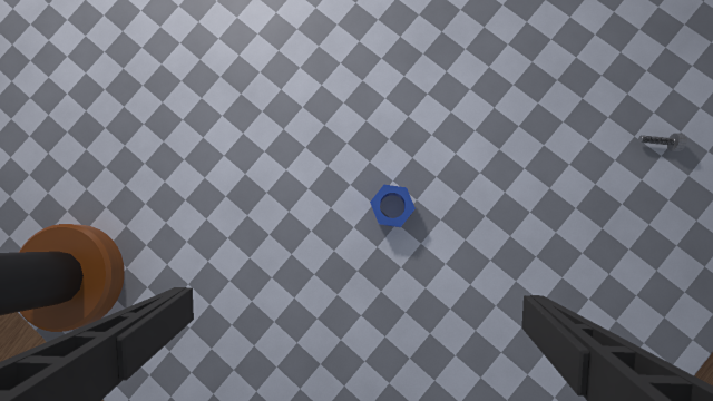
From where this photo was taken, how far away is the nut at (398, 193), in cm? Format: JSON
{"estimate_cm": 33.5}
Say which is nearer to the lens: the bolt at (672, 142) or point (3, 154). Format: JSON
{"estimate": "bolt at (672, 142)"}
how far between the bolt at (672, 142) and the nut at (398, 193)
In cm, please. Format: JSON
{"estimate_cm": 22.2}
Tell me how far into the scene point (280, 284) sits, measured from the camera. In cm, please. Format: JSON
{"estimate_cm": 35.1}
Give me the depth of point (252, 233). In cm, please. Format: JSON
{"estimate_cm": 35.8}
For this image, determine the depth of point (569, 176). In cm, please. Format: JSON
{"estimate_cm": 34.3}
